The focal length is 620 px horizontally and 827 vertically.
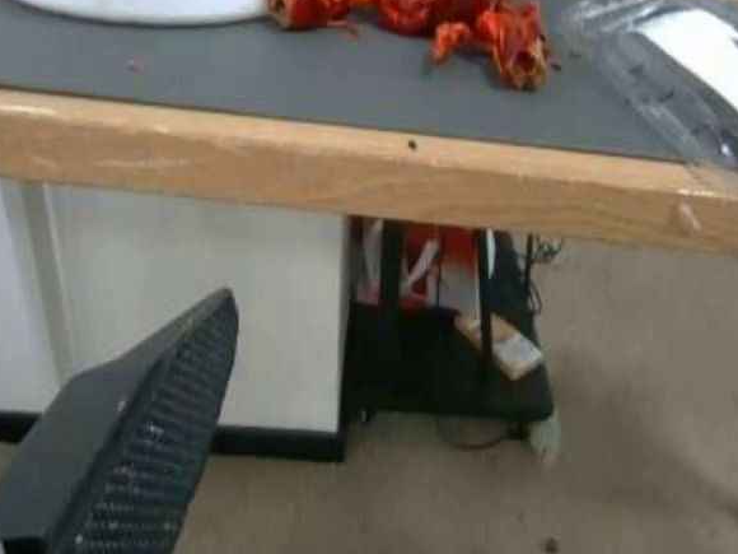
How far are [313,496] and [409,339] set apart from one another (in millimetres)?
332

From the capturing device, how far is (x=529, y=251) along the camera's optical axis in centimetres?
171.1

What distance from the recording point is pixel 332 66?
32.6 cm

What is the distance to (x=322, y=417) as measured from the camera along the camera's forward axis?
3.886ft

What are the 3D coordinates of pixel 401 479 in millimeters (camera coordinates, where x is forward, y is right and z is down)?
(1187, 65, 286)

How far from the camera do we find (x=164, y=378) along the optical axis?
95 millimetres

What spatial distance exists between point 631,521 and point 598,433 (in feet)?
0.604

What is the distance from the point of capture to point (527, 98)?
1.028 feet

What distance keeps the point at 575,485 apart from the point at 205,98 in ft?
3.568

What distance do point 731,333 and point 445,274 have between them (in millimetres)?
869

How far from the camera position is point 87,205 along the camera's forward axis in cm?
103.7

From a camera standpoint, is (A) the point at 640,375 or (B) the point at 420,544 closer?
(B) the point at 420,544

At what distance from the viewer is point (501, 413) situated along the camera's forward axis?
122.7 centimetres

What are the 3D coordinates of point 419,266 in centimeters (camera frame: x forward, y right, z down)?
(124.7, 10.4, -1.6)

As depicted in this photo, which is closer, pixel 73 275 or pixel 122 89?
pixel 122 89

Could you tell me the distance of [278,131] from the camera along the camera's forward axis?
264 mm

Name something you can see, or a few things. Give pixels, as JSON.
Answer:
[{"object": "lid", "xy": [724, 70]}]

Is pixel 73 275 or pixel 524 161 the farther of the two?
pixel 73 275
